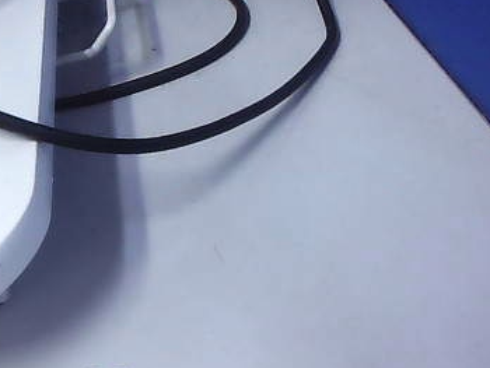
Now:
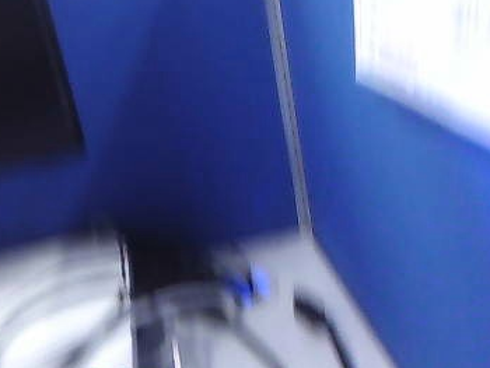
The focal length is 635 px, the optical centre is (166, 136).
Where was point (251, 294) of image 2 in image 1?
out of view
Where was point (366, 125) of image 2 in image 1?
out of view
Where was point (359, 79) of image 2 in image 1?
out of view
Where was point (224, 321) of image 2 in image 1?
out of view
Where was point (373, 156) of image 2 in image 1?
out of view
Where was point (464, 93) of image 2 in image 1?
out of view
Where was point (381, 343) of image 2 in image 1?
out of view
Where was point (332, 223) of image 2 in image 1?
out of view
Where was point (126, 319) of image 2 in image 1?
out of view
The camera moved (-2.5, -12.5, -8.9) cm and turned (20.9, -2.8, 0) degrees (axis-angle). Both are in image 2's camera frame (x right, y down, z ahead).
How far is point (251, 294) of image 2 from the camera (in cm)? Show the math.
In image 1: out of view, so can't triangulate
Estimated depth ≈ 62.4 cm
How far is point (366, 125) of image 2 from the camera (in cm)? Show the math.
In image 1: out of view, so can't triangulate
Estimated depth ≈ 44.7 cm
